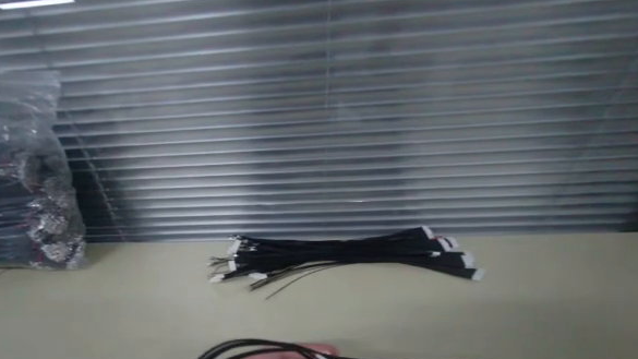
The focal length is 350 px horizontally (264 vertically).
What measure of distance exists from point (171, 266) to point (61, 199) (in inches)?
7.64

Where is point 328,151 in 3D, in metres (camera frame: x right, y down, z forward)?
(0.011, -0.049, 0.557)

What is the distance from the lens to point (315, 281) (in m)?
0.406

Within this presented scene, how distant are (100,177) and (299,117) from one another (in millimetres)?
340

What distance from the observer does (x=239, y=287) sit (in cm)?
38.7

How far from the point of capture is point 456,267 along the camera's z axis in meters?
0.449

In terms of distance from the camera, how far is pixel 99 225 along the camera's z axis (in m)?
0.567

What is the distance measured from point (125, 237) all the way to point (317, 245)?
363 mm

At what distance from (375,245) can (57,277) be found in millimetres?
461

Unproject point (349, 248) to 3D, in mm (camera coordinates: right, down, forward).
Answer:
(46, 131, 502)

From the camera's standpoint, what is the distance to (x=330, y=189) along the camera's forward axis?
589 mm

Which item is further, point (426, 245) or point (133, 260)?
point (426, 245)

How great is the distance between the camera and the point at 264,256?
18.61 inches

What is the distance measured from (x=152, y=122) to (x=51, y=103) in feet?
0.413

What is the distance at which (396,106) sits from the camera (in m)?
0.549

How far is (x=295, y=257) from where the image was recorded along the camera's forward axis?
1.535ft

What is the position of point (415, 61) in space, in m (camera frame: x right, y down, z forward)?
(0.111, -0.179, 0.535)

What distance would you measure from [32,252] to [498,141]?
0.680m

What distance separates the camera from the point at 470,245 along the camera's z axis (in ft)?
1.756
